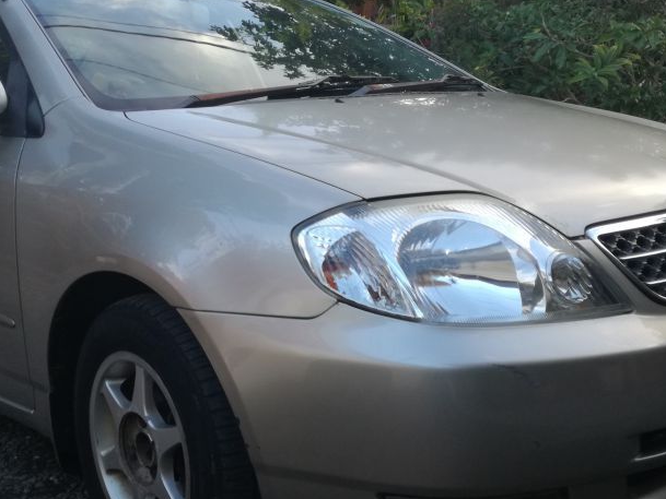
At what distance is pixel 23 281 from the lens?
8.34 feet

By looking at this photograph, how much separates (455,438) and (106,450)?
999 millimetres

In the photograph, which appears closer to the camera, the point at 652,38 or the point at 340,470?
the point at 340,470

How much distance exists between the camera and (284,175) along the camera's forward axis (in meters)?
2.06

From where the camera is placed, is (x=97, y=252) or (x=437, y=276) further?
(x=97, y=252)

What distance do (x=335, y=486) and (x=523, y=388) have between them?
0.41 meters

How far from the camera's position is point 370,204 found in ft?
6.46

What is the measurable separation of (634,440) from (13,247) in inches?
61.4

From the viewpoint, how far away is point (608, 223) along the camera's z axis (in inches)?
80.3

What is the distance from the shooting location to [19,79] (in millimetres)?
2716

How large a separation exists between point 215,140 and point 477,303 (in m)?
0.74

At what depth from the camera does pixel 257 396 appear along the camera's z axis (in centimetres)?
194

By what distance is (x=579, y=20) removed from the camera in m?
4.92

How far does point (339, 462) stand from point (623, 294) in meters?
0.63

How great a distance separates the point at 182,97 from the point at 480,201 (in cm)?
95

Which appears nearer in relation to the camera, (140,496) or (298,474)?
(298,474)

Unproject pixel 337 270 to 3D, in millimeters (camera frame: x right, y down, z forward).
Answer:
(8, 39, 1907)

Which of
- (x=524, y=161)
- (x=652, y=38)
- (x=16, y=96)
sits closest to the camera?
(x=524, y=161)

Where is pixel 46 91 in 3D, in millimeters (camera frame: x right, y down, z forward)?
(-732, -405, 2612)

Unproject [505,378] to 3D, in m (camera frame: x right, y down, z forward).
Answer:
(0.30, 0.22, 1.78)

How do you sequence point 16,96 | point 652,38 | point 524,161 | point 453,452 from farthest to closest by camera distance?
point 652,38 → point 16,96 → point 524,161 → point 453,452

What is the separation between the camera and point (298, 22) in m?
3.36

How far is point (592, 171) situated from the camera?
2.22 meters
